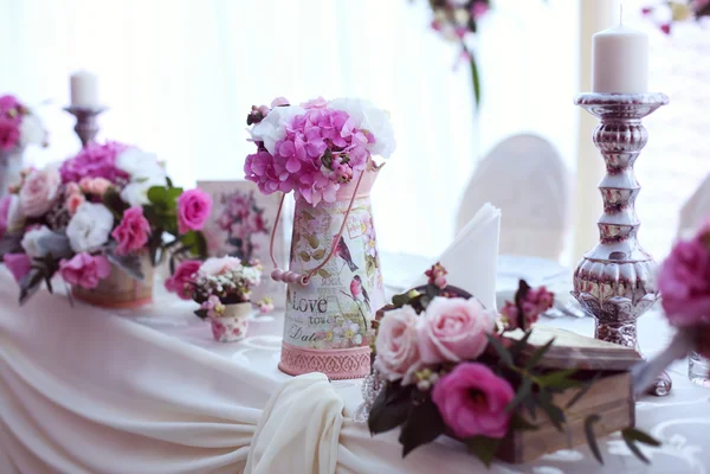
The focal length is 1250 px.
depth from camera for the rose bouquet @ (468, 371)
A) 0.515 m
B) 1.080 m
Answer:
B) 1.080 m
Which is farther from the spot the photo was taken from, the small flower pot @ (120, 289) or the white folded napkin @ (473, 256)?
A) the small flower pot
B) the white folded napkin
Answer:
A) the small flower pot
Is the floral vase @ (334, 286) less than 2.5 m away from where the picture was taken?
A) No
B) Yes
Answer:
B) Yes
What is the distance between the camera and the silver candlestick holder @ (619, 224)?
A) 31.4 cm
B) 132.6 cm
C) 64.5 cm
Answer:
B) 132.6 cm
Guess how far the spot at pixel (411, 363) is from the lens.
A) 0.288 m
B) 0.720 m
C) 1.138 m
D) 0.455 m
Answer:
C) 1.138 m
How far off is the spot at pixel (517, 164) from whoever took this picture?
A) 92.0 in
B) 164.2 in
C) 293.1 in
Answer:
A) 92.0 in
